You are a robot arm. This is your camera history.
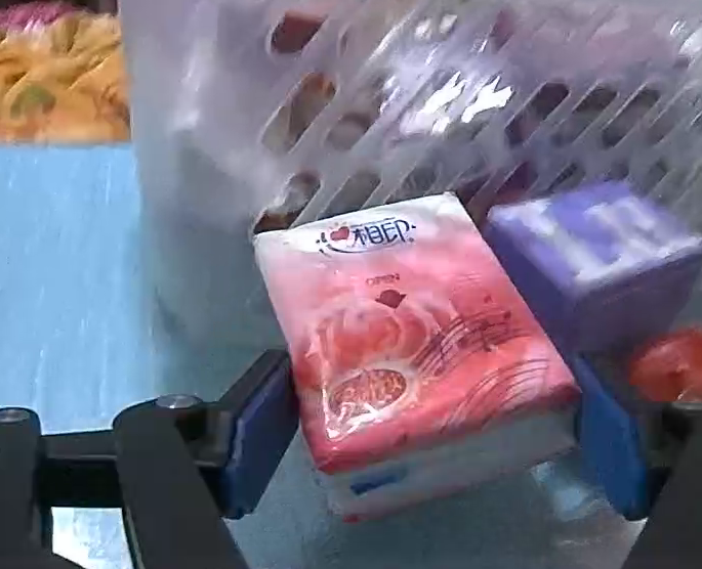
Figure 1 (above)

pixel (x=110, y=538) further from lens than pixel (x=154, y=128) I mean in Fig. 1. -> No
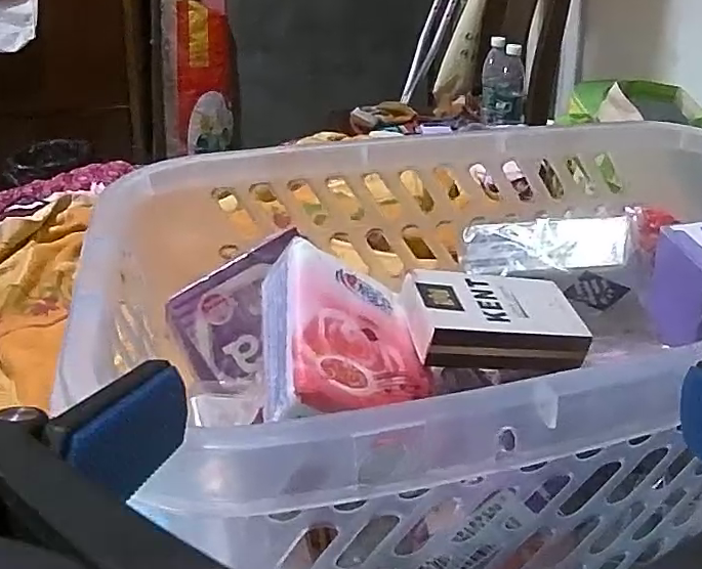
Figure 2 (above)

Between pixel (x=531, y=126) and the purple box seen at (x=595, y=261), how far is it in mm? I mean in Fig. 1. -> 49 millimetres
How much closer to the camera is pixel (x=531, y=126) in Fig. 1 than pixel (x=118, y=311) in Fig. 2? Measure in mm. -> 40 millimetres
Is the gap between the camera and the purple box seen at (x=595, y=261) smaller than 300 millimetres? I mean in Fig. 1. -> Yes
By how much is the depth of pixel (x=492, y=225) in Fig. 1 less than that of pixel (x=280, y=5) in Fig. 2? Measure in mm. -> 2362 millimetres
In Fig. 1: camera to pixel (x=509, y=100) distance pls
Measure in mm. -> 198 millimetres
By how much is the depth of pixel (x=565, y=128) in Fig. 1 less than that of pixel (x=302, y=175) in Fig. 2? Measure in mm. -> 119 millimetres
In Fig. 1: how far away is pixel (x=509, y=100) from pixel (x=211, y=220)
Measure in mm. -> 88 millimetres
